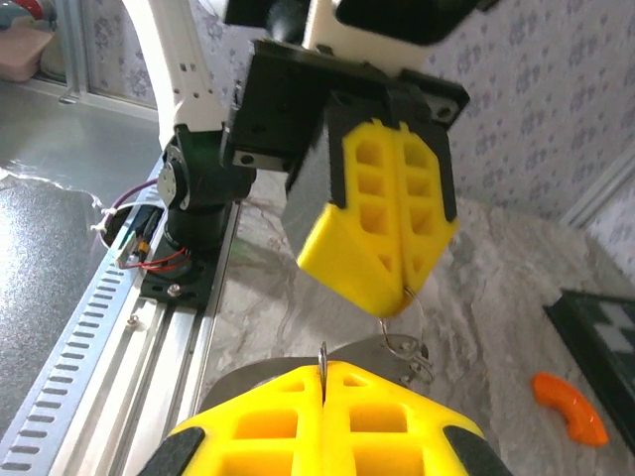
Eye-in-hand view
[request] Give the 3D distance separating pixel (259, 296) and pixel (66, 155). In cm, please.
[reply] Looks like 33.4 cm.
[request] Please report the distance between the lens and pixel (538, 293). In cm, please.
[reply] Estimated at 60.4 cm.
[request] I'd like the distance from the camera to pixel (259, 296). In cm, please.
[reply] Around 44.4 cm.
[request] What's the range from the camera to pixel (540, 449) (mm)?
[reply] It's about 402 mm away.
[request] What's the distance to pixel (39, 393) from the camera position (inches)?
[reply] Pixel (39, 393) sits about 12.2 in away.
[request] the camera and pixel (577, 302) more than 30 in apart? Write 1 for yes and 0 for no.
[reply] 0
